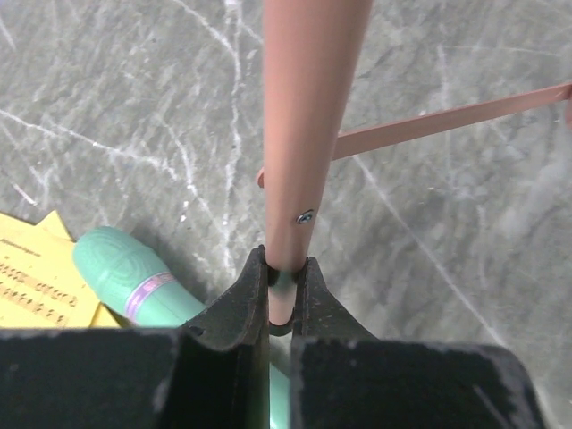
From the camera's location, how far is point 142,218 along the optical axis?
11.80 inches

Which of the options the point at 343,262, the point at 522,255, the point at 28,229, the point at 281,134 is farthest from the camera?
the point at 28,229

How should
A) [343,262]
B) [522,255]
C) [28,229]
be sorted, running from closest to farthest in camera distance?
[522,255]
[343,262]
[28,229]

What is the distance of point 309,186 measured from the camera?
89 millimetres

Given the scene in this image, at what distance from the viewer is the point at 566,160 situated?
201 mm

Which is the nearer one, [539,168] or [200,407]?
[200,407]

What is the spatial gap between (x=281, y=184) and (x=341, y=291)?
0.157 meters

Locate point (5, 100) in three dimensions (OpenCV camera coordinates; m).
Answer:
(-0.273, -0.111, 0.389)

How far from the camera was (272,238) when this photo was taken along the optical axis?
0.363 ft

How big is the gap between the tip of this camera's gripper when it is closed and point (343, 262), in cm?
9.4

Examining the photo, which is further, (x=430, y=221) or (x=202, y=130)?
(x=202, y=130)

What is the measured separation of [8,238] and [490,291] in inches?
14.60

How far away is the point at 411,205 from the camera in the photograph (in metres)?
0.227

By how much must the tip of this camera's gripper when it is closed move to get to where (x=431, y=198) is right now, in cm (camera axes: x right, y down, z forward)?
(8.4, -2.8, 7.4)

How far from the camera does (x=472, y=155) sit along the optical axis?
0.219m

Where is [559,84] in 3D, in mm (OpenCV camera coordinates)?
(154, -73, 207)

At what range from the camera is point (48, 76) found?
0.373 m

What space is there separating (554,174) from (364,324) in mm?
135

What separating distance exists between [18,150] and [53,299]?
0.160 metres

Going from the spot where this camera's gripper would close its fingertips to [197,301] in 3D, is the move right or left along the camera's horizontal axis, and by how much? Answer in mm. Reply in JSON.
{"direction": "left", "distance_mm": 58}

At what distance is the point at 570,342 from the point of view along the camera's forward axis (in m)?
0.185

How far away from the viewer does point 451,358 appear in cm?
3.2

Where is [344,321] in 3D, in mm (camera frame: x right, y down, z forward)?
(13, 23, 83)

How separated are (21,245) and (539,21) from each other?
16.10 inches

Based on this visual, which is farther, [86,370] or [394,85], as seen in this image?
[394,85]

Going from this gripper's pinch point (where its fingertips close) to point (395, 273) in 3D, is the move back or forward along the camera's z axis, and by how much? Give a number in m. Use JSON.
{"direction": "forward", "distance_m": 0.074}

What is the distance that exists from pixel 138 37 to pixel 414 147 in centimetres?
25.7
